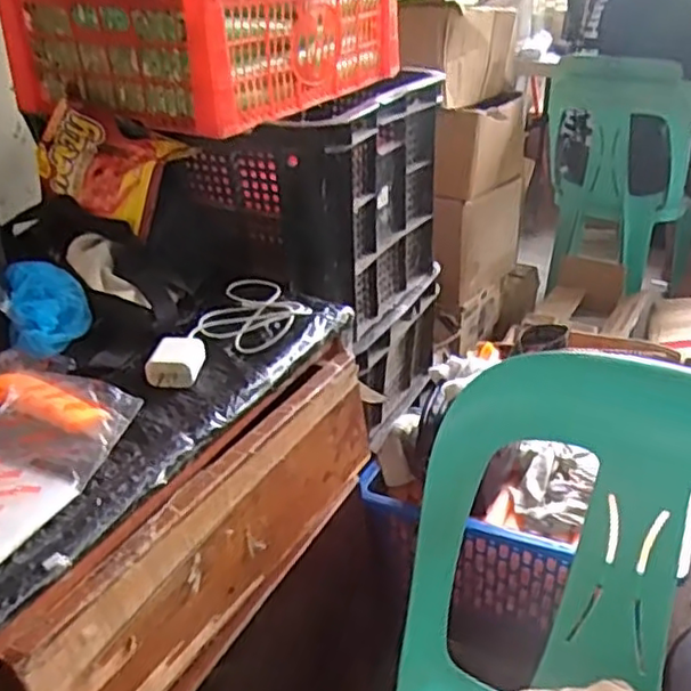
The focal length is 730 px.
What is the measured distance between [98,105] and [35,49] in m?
0.113

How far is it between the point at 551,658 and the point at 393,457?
329mm

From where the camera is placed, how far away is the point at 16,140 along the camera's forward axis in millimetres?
1127

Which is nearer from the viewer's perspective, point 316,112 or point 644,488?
point 644,488

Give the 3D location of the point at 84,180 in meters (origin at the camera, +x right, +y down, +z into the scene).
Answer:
(-0.303, -0.191, 0.863)

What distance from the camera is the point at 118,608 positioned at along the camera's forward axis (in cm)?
52.8

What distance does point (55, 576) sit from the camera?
496 mm

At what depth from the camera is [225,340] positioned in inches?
28.64

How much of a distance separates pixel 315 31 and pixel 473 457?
553 millimetres

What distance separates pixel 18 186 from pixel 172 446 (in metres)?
0.749

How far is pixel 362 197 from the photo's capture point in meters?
0.888

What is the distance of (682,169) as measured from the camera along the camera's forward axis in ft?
6.301

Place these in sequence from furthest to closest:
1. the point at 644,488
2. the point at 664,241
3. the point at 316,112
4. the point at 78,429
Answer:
1. the point at 664,241
2. the point at 316,112
3. the point at 644,488
4. the point at 78,429

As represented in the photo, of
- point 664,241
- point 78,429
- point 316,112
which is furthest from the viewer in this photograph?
point 664,241

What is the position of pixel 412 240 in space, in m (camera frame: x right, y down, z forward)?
(0.097, -0.152, 1.051)

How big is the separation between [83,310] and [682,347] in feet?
4.739

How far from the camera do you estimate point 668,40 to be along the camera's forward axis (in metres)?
1.743

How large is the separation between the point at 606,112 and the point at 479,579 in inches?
57.59

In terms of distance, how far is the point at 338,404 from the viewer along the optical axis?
2.396 feet

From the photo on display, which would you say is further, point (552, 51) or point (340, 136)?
point (552, 51)

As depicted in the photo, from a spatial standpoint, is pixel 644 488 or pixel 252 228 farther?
pixel 252 228

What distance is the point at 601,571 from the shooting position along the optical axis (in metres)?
0.717

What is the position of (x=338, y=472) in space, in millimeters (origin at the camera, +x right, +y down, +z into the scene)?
(-7, 132, 752)
